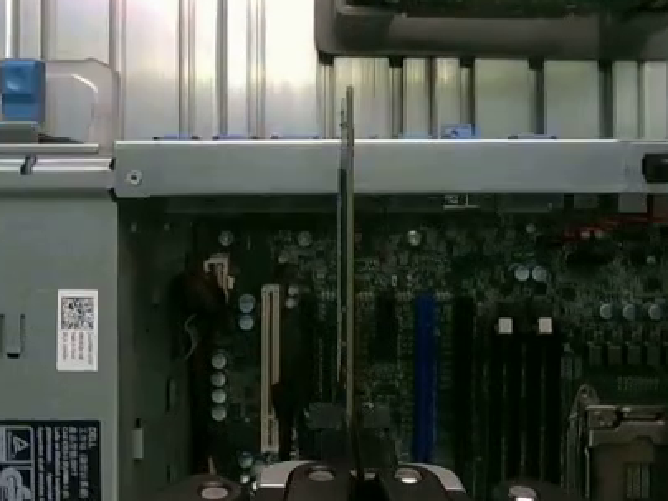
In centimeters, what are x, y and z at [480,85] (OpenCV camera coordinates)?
(8.2, -9.4, 36.9)

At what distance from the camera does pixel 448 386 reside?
0.360 metres

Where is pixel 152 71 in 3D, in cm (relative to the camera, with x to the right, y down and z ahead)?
(-10.2, -10.1, 35.7)

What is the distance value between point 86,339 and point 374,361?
186mm

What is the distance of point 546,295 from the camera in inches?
14.22

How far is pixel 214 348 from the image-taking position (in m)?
0.351

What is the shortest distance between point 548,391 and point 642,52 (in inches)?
7.75

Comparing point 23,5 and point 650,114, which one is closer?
point 23,5

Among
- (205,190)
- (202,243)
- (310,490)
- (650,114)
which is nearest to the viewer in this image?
(310,490)

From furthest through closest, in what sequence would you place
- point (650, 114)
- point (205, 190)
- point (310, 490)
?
point (650, 114)
point (205, 190)
point (310, 490)

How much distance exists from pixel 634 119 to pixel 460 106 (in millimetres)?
99

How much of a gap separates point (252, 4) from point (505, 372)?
0.246 m

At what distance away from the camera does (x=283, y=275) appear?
35.3 centimetres

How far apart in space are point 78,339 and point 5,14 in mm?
243

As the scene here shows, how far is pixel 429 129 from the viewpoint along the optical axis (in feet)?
1.205

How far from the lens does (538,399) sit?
0.361 meters

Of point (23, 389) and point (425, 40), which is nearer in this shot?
point (23, 389)

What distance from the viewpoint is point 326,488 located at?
0.107 m

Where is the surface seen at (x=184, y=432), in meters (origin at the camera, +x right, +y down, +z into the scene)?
(-0.076, 0.091, 0.329)

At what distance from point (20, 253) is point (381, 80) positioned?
0.230 m

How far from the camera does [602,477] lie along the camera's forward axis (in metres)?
0.365

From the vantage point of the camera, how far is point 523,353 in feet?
1.176

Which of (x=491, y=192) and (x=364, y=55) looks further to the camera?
(x=364, y=55)
